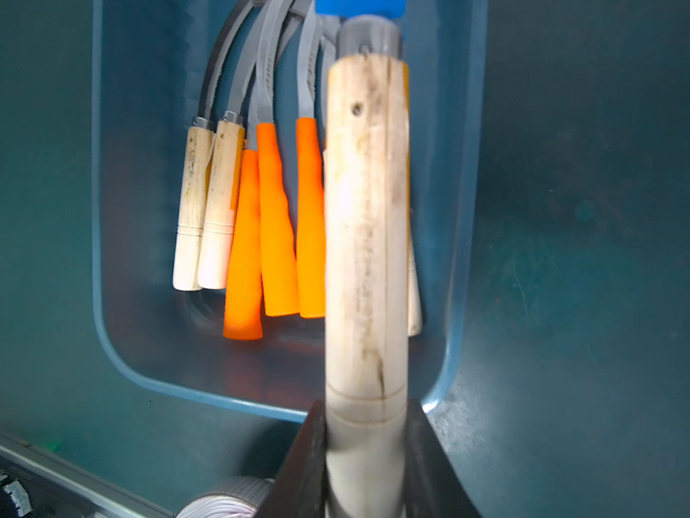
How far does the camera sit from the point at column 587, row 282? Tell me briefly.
The range from the camera to the point at column 587, row 282 is 200 millimetres.
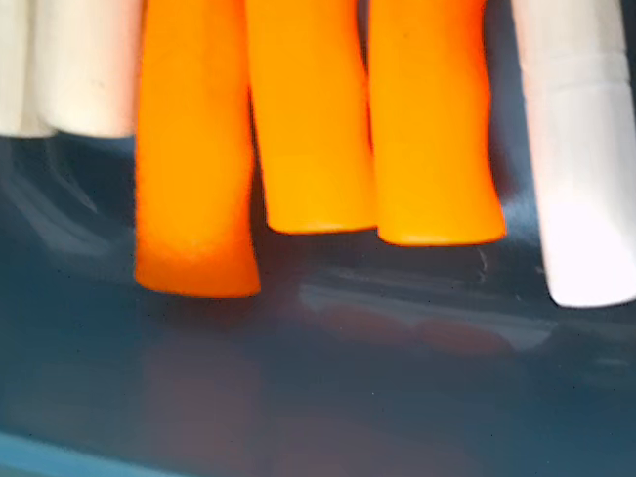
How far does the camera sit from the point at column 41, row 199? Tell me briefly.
The range from the camera to the point at column 41, row 199 is 218 millimetres.
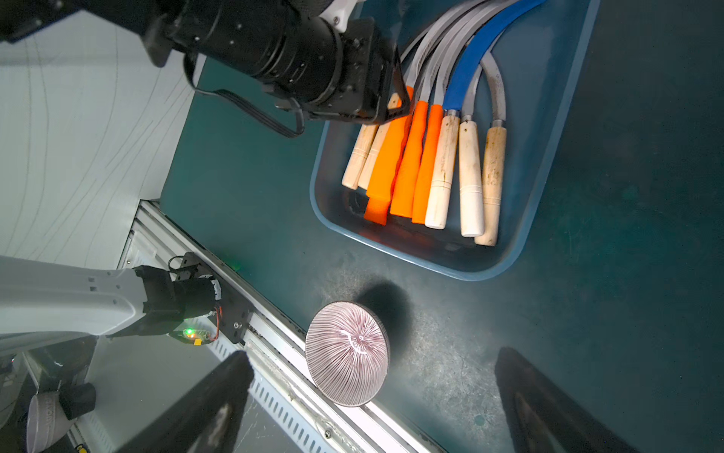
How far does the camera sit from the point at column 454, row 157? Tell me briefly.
The range from the camera to the point at column 454, row 157 is 311 millimetres.
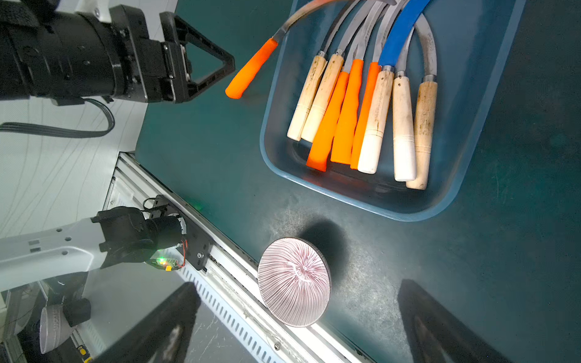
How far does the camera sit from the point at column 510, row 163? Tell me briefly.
The range from the camera to the point at column 510, row 163 is 241 millimetres.
